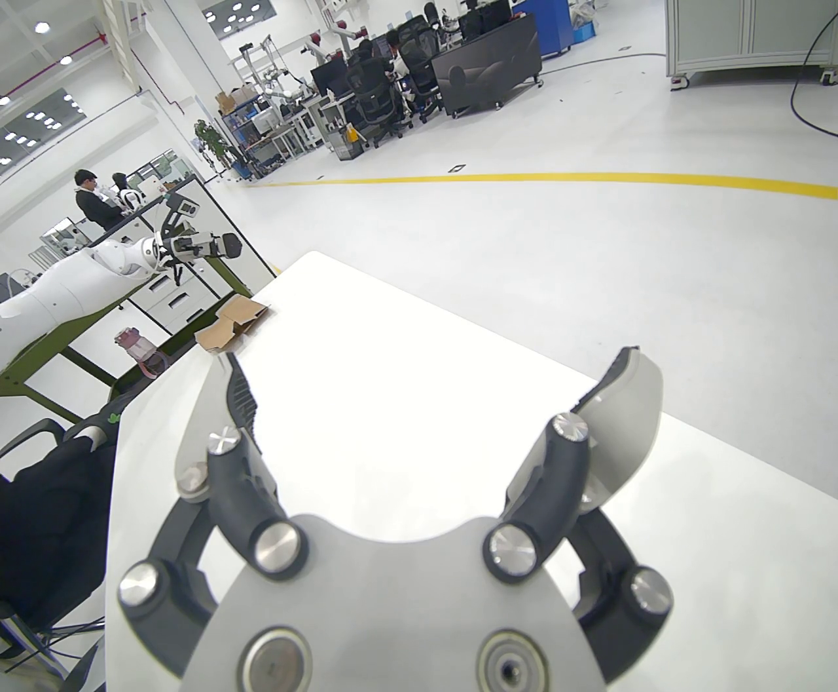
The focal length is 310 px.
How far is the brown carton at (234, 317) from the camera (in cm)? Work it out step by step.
Actual size ~ 14.1 cm
Endpoints: (204, 348), (252, 300)
Size in pixels = sqrt((252 - 204)**2 + (348 - 300)**2) = 68 px
Distance = focal length * actual size / size in pixels = 310 * 14.1 / 68 = 64.3 cm
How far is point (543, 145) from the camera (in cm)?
221.5
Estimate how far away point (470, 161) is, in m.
2.51
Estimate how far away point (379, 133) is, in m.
3.78
